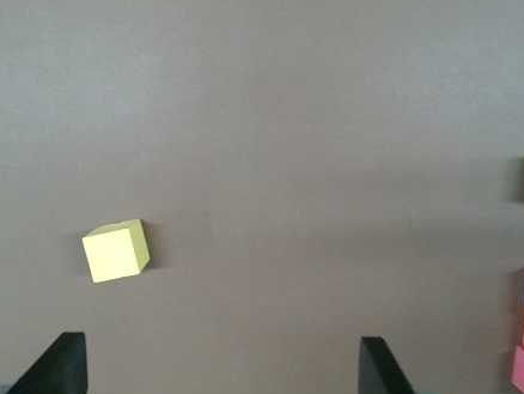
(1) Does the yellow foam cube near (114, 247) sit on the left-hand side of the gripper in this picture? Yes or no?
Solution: Yes.
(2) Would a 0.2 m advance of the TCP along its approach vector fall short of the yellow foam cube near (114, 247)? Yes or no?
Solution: Yes.
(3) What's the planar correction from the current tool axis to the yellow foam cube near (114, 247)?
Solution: 0.162 m to the left, 0.050 m down.
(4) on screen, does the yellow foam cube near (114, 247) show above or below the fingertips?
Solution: Above.
